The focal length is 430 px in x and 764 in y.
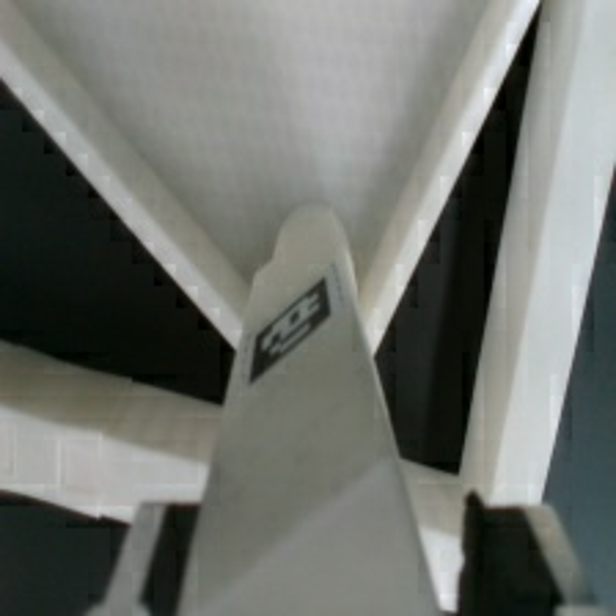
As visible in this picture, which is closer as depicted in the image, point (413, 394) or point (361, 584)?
point (361, 584)

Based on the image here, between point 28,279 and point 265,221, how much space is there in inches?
4.03

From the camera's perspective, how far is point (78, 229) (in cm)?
18.2

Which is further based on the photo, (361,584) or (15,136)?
(15,136)

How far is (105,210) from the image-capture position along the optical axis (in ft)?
0.59

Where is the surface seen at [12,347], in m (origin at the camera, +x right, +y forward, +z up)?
(-0.131, 0.190, -0.011)

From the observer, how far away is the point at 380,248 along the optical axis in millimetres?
182

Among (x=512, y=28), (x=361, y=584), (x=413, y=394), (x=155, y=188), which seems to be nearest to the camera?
(x=361, y=584)

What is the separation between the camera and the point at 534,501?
6.82 inches

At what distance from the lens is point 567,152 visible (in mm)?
150

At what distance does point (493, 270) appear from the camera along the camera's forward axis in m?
0.18

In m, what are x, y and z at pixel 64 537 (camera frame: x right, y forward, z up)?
(-0.119, 0.209, -0.063)

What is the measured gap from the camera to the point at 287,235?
17.0 centimetres

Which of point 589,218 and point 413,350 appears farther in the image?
point 413,350

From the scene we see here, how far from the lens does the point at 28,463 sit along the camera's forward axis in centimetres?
16.8

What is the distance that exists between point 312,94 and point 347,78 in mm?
14

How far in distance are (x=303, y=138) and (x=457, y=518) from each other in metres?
0.11

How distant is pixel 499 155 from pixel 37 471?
196 mm

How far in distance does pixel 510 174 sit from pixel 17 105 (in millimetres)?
199

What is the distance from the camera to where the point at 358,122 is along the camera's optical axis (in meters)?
0.17

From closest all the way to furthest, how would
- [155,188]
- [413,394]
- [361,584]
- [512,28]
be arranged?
[361,584] → [512,28] → [155,188] → [413,394]

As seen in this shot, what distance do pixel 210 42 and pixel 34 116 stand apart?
0.07 m

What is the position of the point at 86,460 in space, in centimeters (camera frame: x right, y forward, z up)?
(-8.7, 16.8, -3.4)
